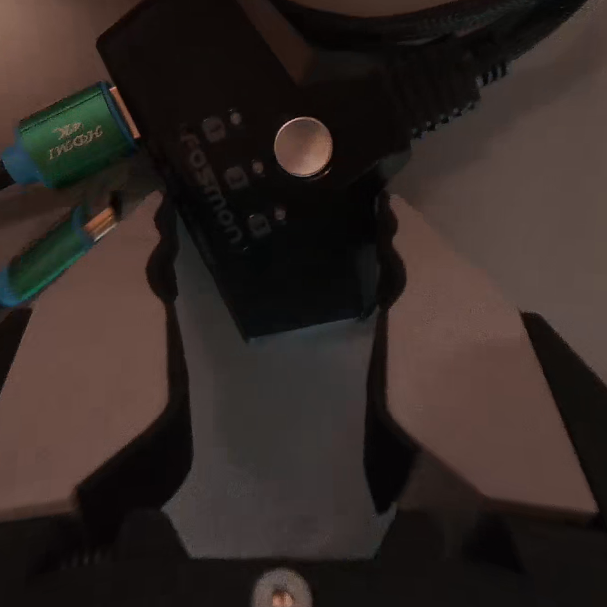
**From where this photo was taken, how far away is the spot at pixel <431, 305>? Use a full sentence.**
Along the camera's viewing axis, the spot at pixel <431, 305> is 3.8 inches out.

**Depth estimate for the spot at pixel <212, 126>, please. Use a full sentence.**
Looking through the camera, the spot at pixel <212, 126> is about 4.7 inches away.

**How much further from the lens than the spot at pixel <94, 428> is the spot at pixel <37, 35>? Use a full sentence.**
The spot at pixel <37, 35> is farther from the camera than the spot at pixel <94, 428> by 2.5 inches.

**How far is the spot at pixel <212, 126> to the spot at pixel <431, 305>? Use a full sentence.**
The spot at pixel <212, 126> and the spot at pixel <431, 305> sit about 2.7 inches from each other.

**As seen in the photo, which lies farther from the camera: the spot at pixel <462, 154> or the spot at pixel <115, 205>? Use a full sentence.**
As for the spot at pixel <462, 154> and the spot at pixel <115, 205>, the farther away is the spot at pixel <462, 154>.

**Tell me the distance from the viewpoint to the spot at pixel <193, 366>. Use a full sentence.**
The camera sees the spot at pixel <193, 366> at a depth of 6.3 inches.

